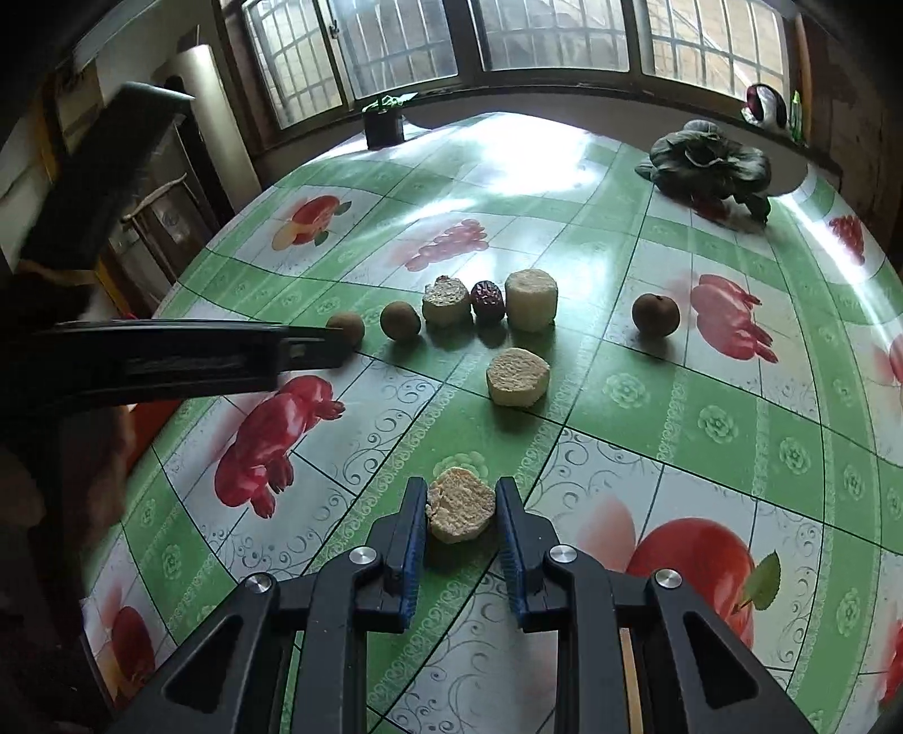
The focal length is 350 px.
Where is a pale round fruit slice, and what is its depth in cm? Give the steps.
Position in the image: (460, 511)
Edge pixels: (434, 536), (480, 480)
Span in the image = sqrt((480 - 434)**2 + (536 - 480)**2) = 72 px
Physical span ~ 2.5 cm
Distance = focal length * physical span / span in the image = 350 * 2.5 / 72 = 12.2 cm
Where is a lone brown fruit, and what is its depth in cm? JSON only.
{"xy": [655, 314], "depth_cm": 15.1}
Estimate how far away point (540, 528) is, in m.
0.09
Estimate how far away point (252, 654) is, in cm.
4.4
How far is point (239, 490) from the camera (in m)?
0.15
